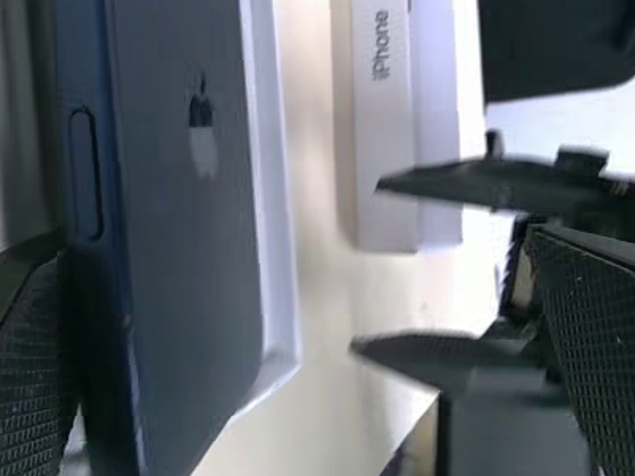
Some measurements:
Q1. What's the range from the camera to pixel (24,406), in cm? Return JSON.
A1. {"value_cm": 6.7}

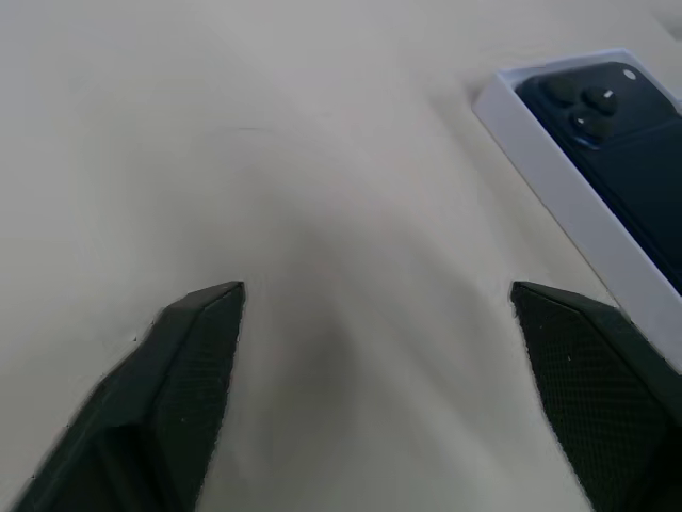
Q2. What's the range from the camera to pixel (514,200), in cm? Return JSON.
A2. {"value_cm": 16.4}

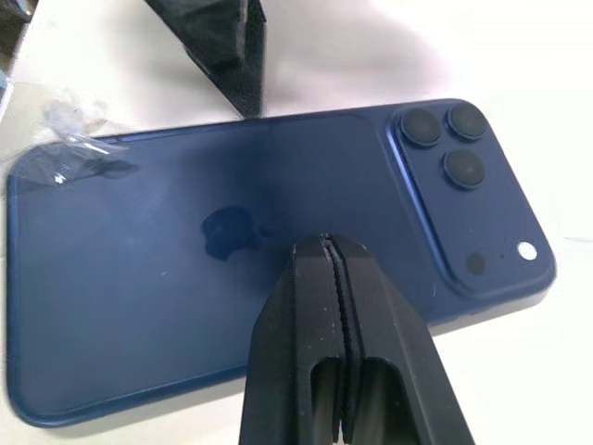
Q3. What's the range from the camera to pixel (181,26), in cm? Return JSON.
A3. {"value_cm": 11.8}

